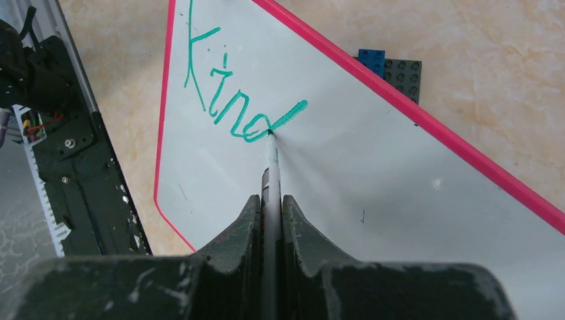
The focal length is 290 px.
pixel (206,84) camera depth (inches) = 8.1
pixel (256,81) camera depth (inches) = 6.9
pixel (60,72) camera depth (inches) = 17.4
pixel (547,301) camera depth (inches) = 5.1
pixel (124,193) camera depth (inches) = 16.0
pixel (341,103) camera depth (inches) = 5.8
